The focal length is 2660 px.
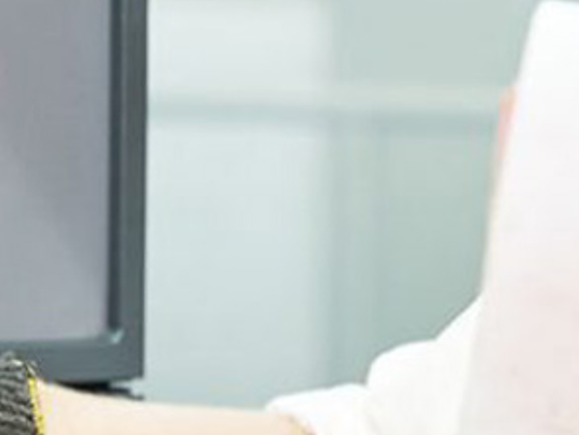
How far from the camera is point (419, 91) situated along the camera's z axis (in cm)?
422

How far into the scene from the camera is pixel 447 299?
4351 mm

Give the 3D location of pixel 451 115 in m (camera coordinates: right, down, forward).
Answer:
(0.26, -0.16, 4.25)

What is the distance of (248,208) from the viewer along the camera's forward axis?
13.5 ft

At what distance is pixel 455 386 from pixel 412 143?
9.68ft

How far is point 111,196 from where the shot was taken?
1.27 meters

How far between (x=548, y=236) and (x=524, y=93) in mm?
50

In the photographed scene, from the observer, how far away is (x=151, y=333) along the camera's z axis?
4025 mm

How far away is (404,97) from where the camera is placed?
13.8 feet

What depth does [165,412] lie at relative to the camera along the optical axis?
4.17 ft

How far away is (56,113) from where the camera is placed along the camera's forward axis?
1.25m

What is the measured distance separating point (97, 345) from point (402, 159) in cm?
297

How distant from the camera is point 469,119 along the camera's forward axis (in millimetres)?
4266

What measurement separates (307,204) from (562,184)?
130 inches

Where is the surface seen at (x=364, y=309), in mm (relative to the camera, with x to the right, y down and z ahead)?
(121, 147, 4261)

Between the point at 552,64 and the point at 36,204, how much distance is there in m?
0.43

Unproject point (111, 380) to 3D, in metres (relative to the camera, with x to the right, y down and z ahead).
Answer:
(-0.09, 0.08, 1.30)

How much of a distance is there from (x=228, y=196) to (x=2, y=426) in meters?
2.93
